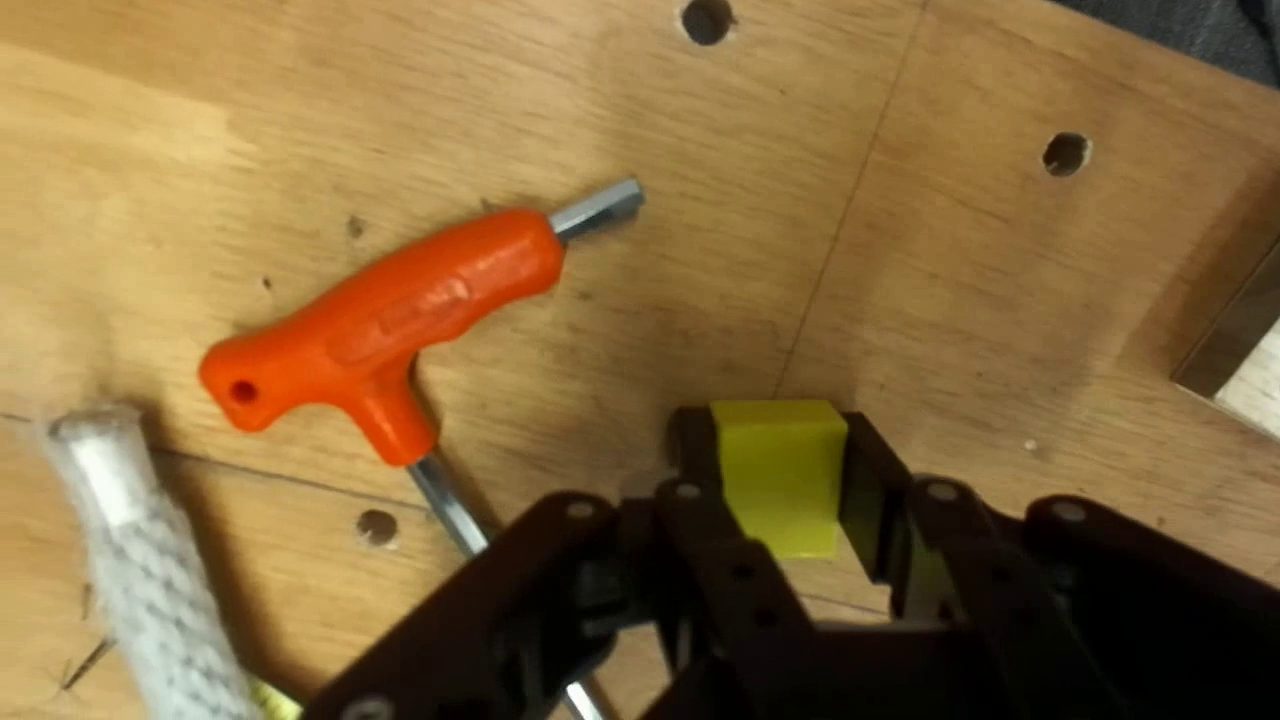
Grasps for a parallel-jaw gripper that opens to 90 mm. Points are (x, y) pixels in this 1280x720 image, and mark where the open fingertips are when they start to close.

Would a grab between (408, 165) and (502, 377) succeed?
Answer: Yes

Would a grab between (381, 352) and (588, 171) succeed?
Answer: No

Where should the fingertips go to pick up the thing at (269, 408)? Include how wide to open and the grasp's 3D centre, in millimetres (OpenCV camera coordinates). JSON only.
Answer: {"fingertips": [[376, 188], [489, 374]], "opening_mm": 43, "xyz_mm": [-42, -16, 148]}

